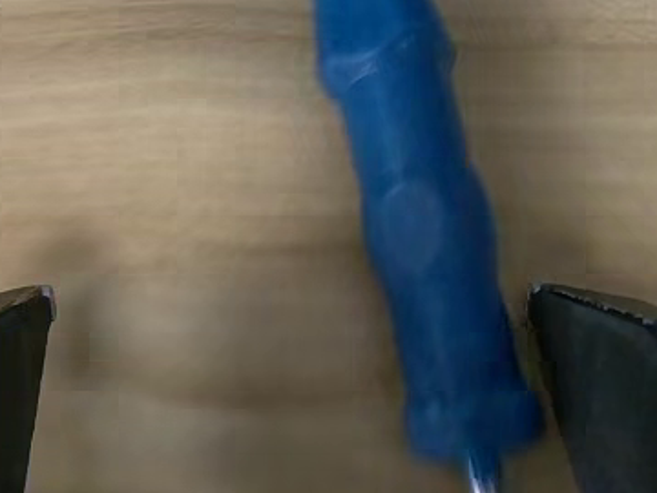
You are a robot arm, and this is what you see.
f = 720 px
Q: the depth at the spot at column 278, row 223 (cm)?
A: Estimated at 11.3 centimetres.
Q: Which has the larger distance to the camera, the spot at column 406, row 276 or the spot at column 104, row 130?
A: The spot at column 104, row 130, it's more distant.
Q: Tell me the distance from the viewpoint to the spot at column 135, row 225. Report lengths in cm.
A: Close to 11.3 centimetres.
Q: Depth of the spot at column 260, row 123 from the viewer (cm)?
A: About 12.0 centimetres from the camera.
